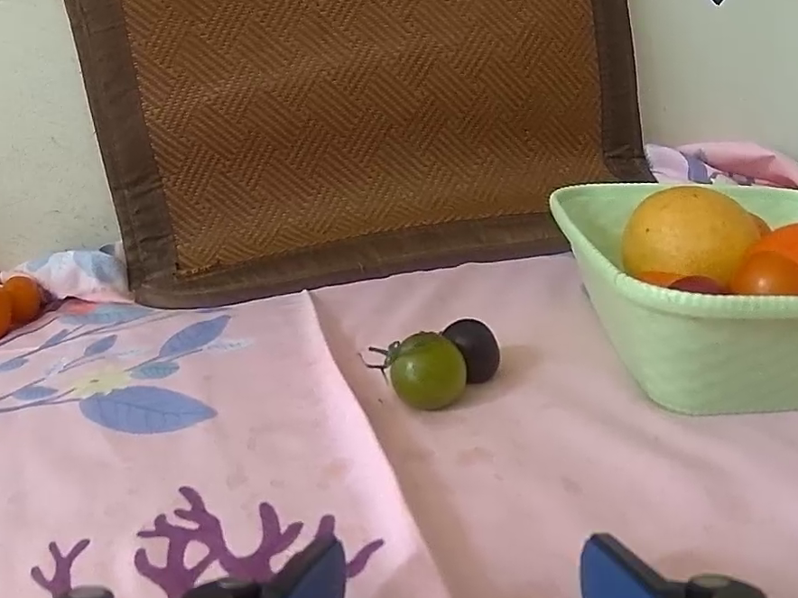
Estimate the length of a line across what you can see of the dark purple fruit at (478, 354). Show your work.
True span ≈ 2.6 cm
Opposite edges: (461, 320), (490, 378)
Span in pixels = √((490 − 461)² + (378 − 320)²) = 65 px
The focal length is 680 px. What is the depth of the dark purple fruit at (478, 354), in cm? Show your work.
Depth = focal length × true span ÷ span in pixels = 680 × 2.6 ÷ 65 = 27.2 cm
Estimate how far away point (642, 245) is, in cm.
28.1
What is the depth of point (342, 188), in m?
0.451
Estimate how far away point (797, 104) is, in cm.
55.5
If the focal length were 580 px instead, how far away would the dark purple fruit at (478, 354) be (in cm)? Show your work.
Depth = focal length × true span ÷ span in pixels = 580 × 2.6 ÷ 65 = 23.2 cm
